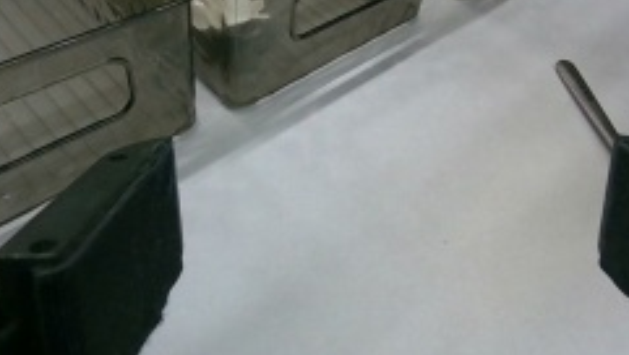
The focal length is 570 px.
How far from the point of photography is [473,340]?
0.228m

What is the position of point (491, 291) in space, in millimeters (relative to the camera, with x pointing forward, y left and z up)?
(242, -76, -48)

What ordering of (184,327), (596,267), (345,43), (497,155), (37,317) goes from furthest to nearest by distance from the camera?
1. (345,43)
2. (497,155)
3. (596,267)
4. (184,327)
5. (37,317)

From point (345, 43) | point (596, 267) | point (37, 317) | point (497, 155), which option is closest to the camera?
point (37, 317)

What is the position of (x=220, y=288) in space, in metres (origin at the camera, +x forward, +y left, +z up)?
(0.232, 0.037, -0.044)

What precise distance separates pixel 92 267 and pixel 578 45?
36.2 cm

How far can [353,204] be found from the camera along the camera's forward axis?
26.3 centimetres

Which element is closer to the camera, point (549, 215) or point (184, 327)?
point (184, 327)

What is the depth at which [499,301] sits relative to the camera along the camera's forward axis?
9.41 inches

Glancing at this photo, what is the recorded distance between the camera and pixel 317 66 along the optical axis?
1.016 feet

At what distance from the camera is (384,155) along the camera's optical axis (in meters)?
0.283

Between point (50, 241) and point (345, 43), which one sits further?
point (345, 43)

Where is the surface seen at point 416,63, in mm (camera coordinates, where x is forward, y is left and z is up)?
(329, -61, 67)

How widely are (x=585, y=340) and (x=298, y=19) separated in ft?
0.750

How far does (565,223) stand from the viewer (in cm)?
26.7

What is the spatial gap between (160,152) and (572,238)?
0.742 ft

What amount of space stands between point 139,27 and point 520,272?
18.9cm

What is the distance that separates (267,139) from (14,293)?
217mm

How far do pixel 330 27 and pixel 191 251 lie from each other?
0.134 metres

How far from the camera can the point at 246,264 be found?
239 mm

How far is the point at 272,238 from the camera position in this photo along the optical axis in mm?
248

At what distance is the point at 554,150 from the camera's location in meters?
0.297

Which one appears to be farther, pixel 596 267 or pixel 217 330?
pixel 596 267
